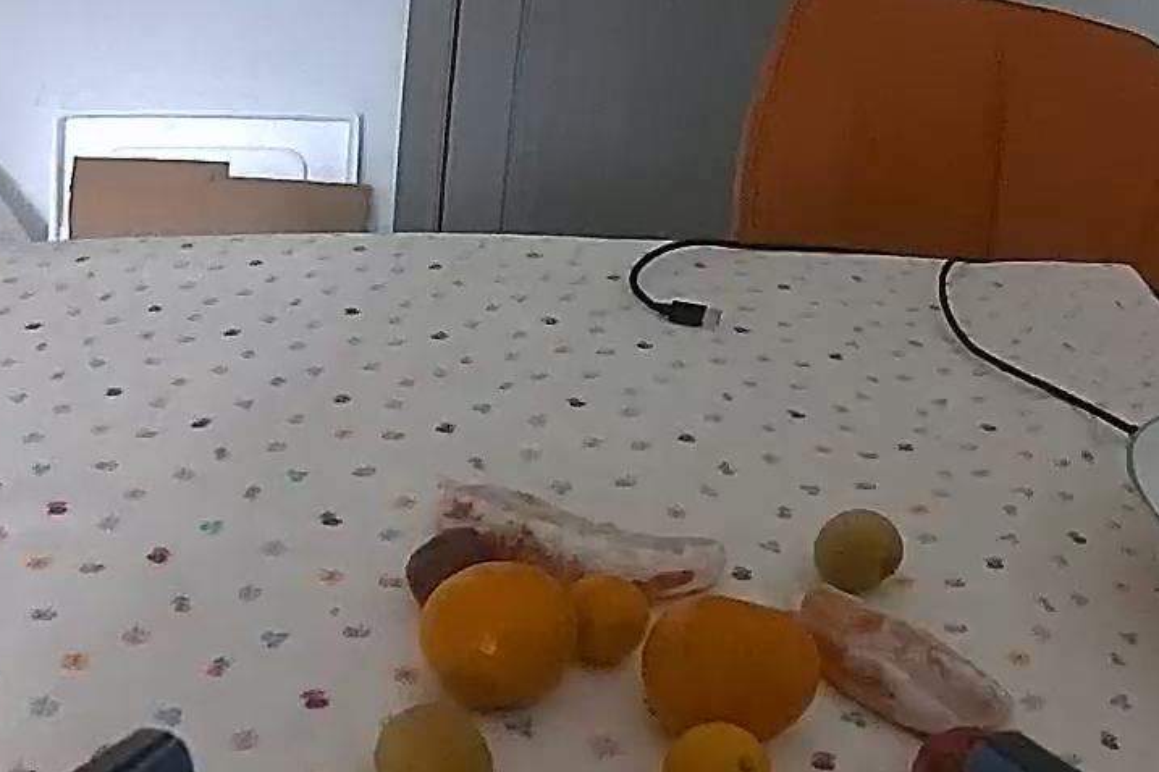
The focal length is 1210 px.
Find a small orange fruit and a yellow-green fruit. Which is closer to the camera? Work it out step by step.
Small orange fruit: pixel (716, 658), depth ~ 28.6 cm
Yellow-green fruit: pixel (437, 766), depth ~ 25.9 cm
Compare the depths: 25.9 < 28.6
Closer to the camera: yellow-green fruit
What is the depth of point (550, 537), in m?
0.342
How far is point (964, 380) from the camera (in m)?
0.538
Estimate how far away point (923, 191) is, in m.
0.867
